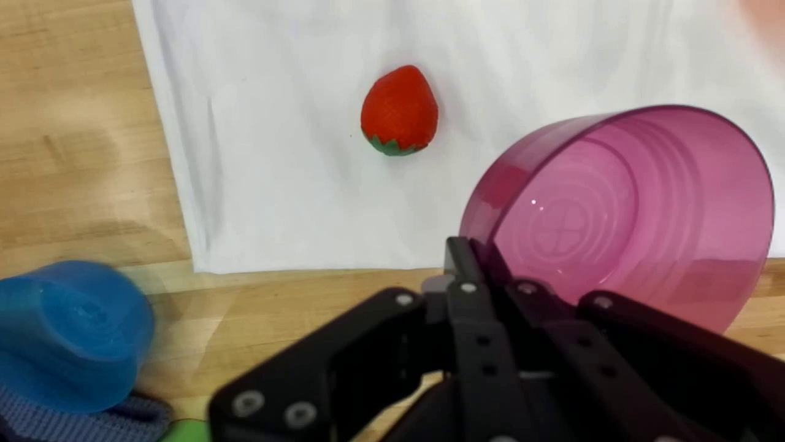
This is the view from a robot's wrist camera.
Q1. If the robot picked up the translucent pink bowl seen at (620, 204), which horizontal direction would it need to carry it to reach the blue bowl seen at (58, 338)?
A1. left

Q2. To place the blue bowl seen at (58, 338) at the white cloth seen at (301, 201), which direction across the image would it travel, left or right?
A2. right

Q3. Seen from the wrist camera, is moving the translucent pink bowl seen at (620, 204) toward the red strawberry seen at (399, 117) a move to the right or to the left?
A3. left

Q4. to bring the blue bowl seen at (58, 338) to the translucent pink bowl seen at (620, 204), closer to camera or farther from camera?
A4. closer

